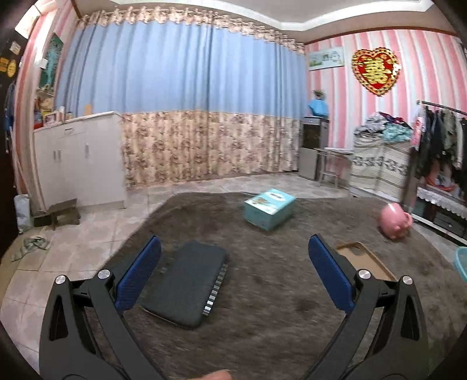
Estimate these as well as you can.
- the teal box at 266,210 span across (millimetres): 82
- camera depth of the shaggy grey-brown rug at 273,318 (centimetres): 16.9
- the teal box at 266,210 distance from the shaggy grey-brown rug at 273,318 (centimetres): 22.0
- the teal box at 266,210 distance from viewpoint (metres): 0.359
